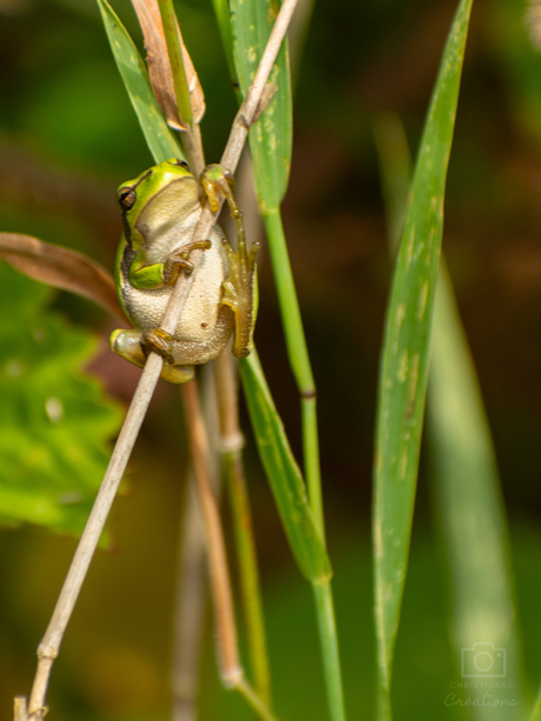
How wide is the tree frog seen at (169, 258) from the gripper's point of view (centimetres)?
2.3 centimetres, roughly.
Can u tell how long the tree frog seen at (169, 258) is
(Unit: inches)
around 1.5 inches
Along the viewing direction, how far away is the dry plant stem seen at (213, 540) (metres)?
It's roughly 0.218 metres from the lens.
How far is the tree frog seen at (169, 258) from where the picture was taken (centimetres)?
That's 18.2 centimetres.
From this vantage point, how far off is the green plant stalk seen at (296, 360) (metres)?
About 0.191 metres.
